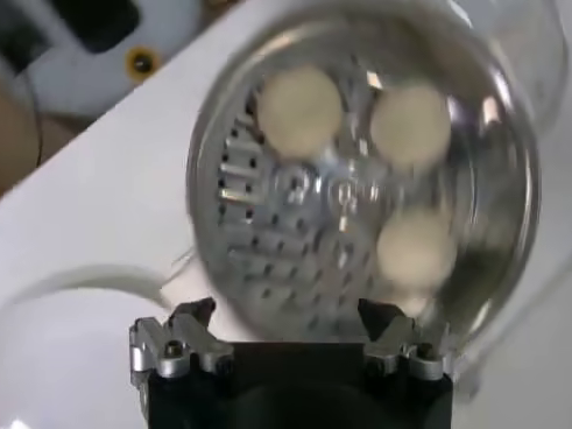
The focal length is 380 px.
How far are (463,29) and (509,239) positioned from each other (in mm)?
181

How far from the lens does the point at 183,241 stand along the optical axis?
0.475 metres

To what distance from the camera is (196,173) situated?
26.5 cm

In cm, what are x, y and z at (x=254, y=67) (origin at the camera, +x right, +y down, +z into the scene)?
(-2.6, -11.9, 30.8)

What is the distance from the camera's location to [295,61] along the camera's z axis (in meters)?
0.346

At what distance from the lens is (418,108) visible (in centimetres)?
34.1

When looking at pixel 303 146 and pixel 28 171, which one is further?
pixel 28 171

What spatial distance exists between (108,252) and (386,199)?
12.94 inches

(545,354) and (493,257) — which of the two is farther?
(545,354)

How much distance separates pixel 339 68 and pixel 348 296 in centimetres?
21.7

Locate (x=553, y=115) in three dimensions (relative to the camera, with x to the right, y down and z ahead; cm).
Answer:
(40.6, -14.9, 59.4)

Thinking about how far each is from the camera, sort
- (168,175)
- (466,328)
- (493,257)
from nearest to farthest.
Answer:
1. (466,328)
2. (493,257)
3. (168,175)

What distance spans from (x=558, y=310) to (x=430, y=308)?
360mm

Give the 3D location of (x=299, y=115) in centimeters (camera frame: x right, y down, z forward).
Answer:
(1.1, -8.0, 31.2)

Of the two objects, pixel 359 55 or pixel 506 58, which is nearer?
pixel 359 55

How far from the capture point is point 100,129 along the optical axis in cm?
45.0

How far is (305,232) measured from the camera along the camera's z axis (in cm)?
35.7

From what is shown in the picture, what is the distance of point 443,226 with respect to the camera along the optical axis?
0.348m

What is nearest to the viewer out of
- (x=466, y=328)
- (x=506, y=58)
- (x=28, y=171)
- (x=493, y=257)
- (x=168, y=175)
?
(x=466, y=328)

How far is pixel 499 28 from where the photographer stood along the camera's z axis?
1.868ft

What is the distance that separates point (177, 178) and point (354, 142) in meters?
0.228

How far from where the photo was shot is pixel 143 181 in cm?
46.3

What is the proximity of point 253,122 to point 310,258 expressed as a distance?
13.5 cm
